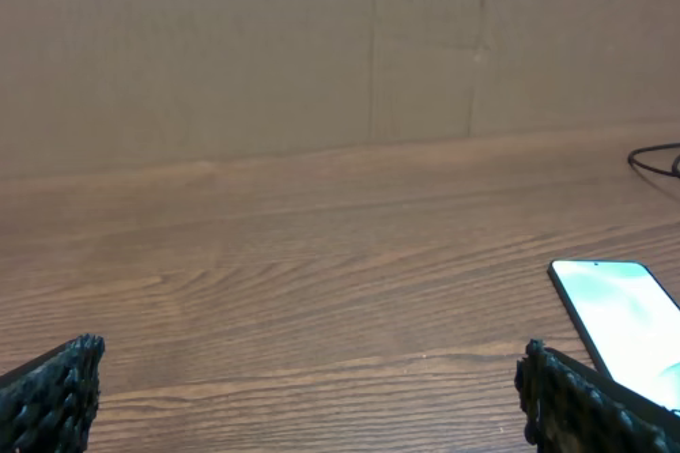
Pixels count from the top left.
> What distance is the phone from the robot's fingertips? Use centimetres. Answer in JSON.
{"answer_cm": 30.1}
